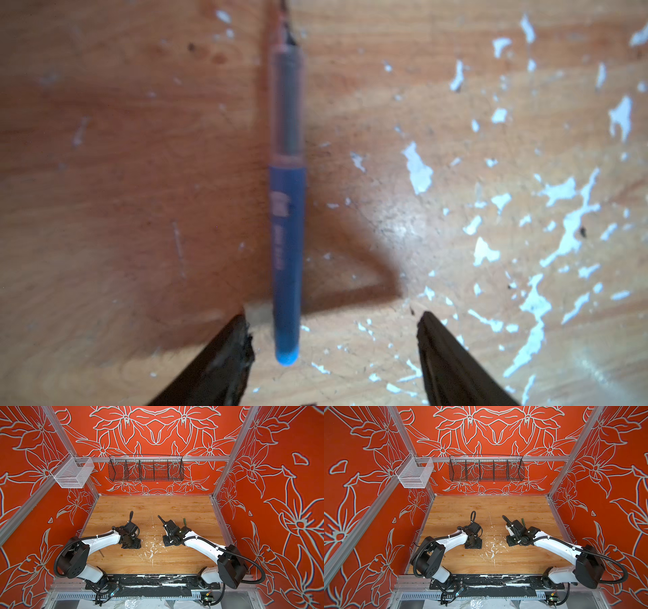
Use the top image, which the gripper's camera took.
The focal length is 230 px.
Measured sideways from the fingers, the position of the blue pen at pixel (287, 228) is 1.4 centimeters left.
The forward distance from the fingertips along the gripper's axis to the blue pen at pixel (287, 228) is 0.7 centimeters.
